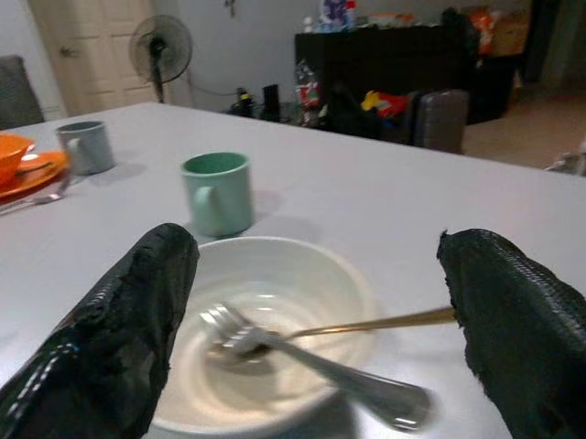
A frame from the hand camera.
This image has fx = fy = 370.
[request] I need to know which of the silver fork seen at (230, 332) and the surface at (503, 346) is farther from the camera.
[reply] The silver fork seen at (230, 332) sits farther back.
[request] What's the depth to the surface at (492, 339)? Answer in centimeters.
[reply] Approximately 7.7 centimeters.
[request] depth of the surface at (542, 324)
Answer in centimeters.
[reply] Its depth is about 6.3 centimeters.
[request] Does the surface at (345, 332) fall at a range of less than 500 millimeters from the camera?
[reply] yes
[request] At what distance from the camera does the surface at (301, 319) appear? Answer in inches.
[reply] I'd estimate 10.7 inches.
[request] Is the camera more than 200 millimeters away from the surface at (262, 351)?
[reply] yes
